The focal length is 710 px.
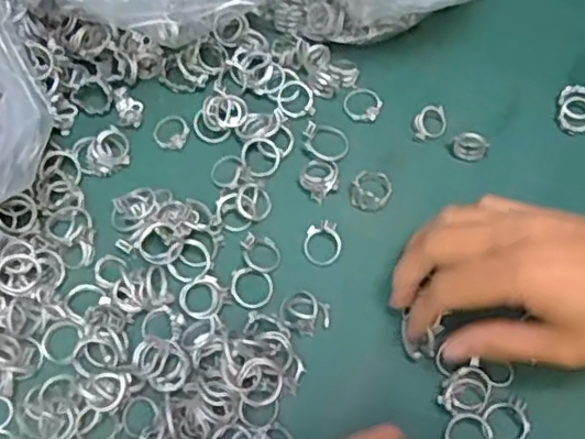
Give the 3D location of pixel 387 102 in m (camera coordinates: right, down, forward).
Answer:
(0.055, -0.067, 0.411)

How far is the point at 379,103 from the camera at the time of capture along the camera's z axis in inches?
16.14

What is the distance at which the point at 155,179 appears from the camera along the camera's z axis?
40.4 centimetres

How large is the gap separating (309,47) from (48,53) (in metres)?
0.149

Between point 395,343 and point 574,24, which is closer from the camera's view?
point 395,343

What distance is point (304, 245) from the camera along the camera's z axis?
377mm

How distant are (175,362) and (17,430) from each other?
82mm

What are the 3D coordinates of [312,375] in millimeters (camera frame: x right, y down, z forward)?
(10, 77, 350)

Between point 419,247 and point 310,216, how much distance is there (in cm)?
7.7

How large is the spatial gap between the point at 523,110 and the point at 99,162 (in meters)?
0.241

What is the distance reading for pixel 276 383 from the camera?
0.342 meters

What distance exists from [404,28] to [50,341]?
0.261 meters

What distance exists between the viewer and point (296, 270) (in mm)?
372

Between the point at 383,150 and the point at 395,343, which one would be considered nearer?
the point at 395,343

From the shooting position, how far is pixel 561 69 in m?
0.413

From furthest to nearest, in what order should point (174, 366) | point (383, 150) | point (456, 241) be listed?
point (383, 150) → point (174, 366) → point (456, 241)

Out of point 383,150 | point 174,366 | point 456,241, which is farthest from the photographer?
point 383,150

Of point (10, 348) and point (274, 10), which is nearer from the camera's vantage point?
point (10, 348)

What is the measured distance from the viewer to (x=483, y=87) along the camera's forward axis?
414 mm

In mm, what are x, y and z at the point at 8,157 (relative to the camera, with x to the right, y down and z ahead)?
(-125, -27, 321)

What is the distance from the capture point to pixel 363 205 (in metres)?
0.387

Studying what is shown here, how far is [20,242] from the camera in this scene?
373 mm

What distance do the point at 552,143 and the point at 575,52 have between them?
0.063 metres
